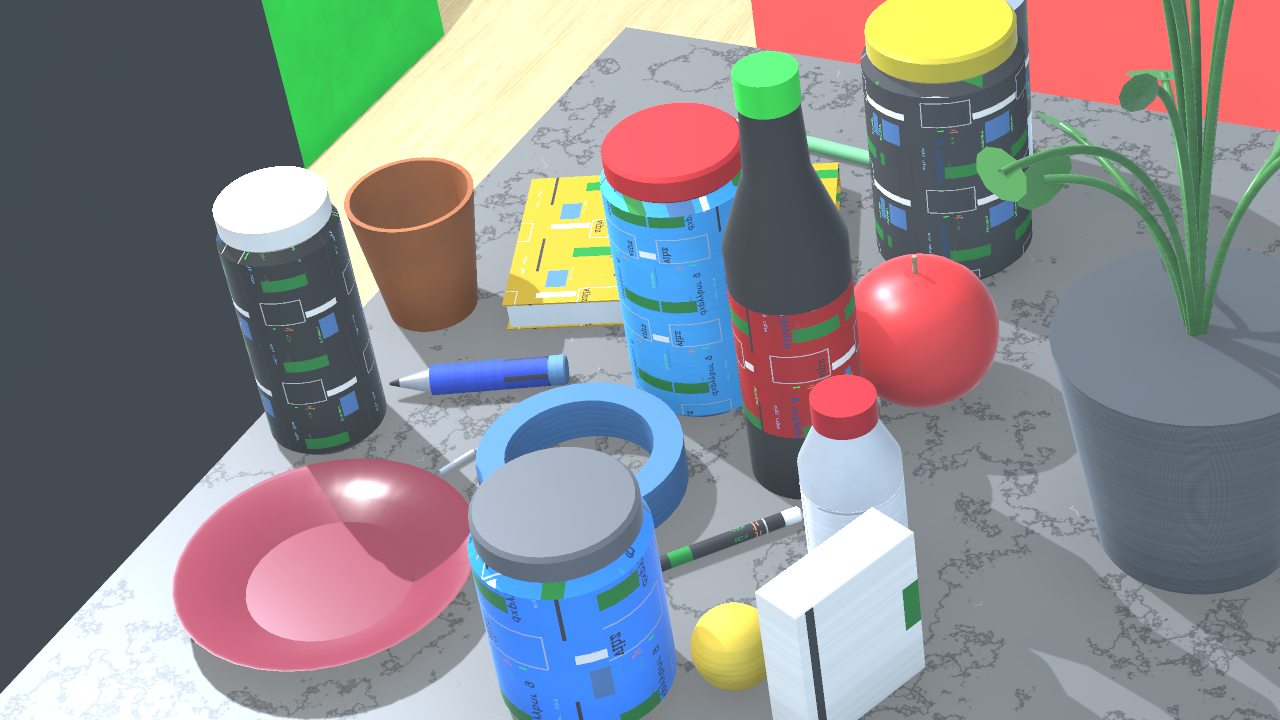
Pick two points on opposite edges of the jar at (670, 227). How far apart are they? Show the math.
True span ≈ 15.9 cm
Endpoints: (670, 103), (671, 409)
Apparent span = √((671 − 670)² + (409 − 103)²) = 306 px
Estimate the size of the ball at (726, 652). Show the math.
True span ≈ 3.8 cm
Endpoints: (720, 605), (732, 690)
Apparent span = √((732 − 720)² + (690 − 605)²) = 86 px
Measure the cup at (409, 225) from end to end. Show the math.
True span ≈ 9.5 cm
Endpoints: (407, 159), (414, 330)
Apparent span = √((414 − 407)² + (330 − 159)²) = 171 px
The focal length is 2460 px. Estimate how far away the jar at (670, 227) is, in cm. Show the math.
Distance = focal length × true span / apparent span = 2460 × 15.9 / 306 = 127.8 cm
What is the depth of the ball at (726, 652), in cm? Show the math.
Distance = focal length × true span / apparent span = 2460 × 3.8 / 86 = 108.7 cm
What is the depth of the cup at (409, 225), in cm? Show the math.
Distance = focal length × true span / apparent span = 2460 × 9.5 / 171 = 136.7 cm
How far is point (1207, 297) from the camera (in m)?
1.08
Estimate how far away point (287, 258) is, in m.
1.21
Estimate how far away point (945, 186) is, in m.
1.29
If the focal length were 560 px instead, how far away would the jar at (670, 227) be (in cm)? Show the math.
Distance = focal length × true span / apparent span = 560 × 15.9 / 306 = 29.1 cm
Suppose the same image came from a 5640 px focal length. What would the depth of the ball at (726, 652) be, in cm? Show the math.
Distance = focal length × true span / apparent span = 5640 × 3.8 / 86 = 249.2 cm
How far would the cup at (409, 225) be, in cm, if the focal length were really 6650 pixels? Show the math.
Distance = focal length × true span / apparent span = 6650 × 9.5 / 171 = 369.4 cm
